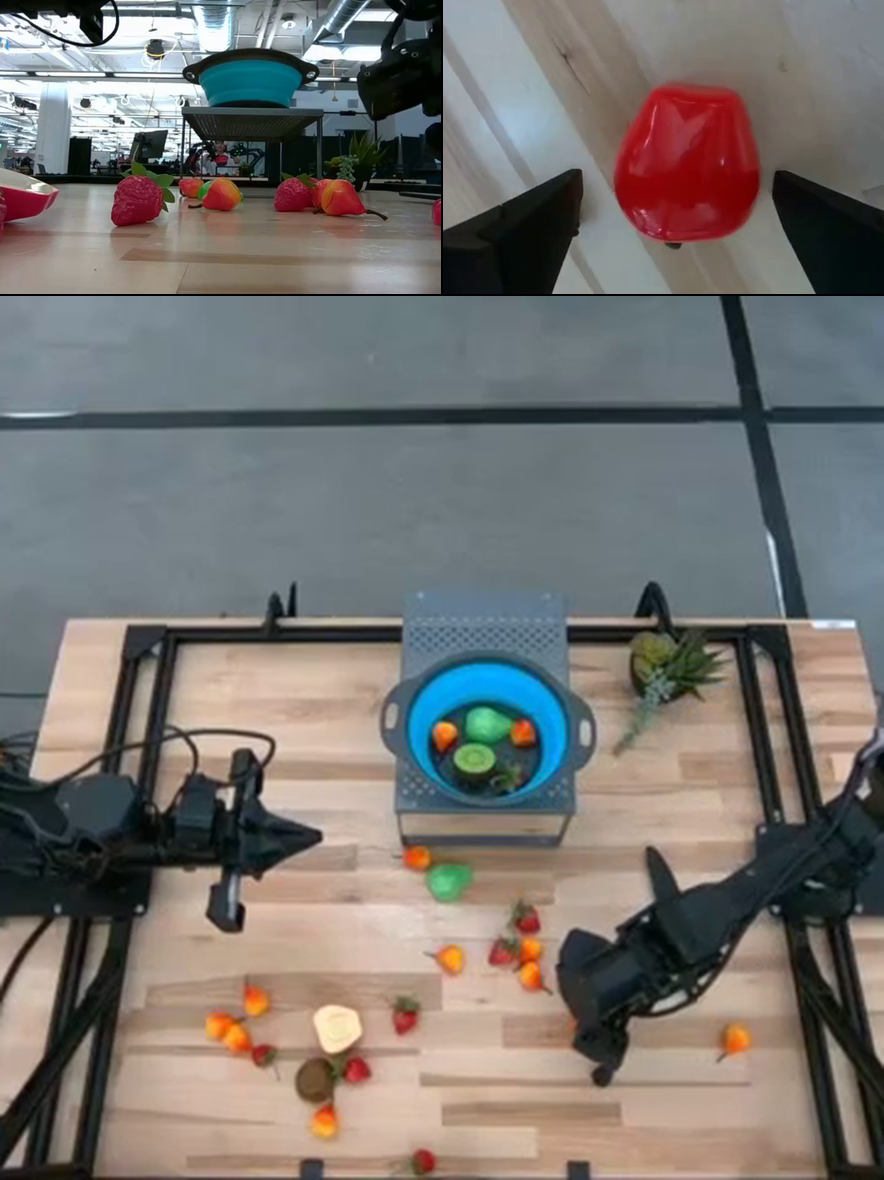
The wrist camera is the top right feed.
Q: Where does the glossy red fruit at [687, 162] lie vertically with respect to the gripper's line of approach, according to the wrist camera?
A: Up: 13 mm
